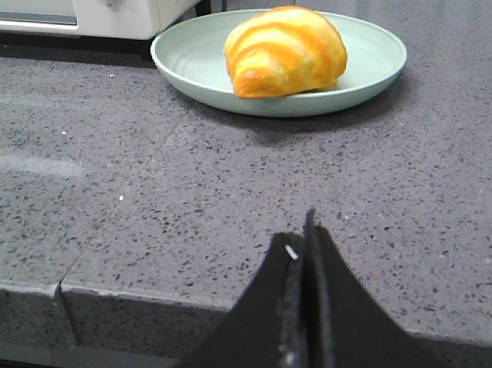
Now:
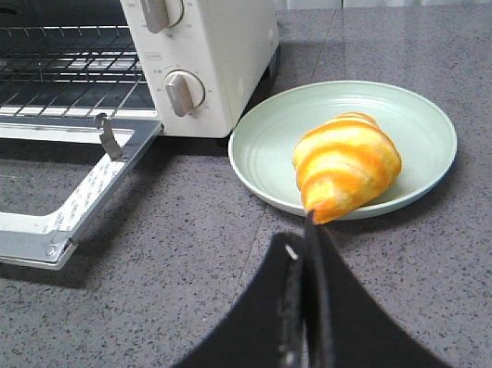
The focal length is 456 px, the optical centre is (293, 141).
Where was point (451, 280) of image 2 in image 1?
[395, 172]
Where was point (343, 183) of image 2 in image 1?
[281, 55]
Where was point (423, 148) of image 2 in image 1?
[371, 69]
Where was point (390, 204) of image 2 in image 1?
[332, 93]
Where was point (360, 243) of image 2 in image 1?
[296, 140]
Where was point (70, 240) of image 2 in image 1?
out of view
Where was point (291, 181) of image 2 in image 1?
[223, 88]
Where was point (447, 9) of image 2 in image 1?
out of view
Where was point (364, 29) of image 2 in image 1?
out of view
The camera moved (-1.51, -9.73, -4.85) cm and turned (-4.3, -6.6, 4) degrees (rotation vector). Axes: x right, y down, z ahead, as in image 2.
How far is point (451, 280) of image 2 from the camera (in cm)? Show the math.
Match in image 1: (395, 172)
Lens distortion: small
With the camera's turn undone = (395, 172) rotated by (4.3, 6.6, -4) degrees = (452, 129)
Parallax in y = 129 − 280 = -151 px
Pixels from centre = 129 − 141 = -12 px
Depth = (focal length × move down − pixels from centre × move ahead) / parallax = (456 × (-9.73) − (-12) × (-4.85)) / (-151) = (-4436.88 − 58.2) / (-151) = -4495.08 / (-151) = 29.8 cm
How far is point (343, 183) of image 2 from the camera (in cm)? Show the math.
Match in image 1: (281, 55)
Lens distortion: small
With the camera's turn undone = (281, 55) rotated by (4.3, 6.6, -4) degrees = (327, 18)
Parallax in y = 18 − 183 = -165 px
Pixels from centre = 18 − 141 = -123 px
Depth = (focal length × move down − pixels from centre × move ahead) / parallax = (456 × (-9.73) − (-123) × (-4.85)) / (-165) = (-4436.88 − 596.55) / (-165) = -5033.43 / (-165) = 30.5 cm
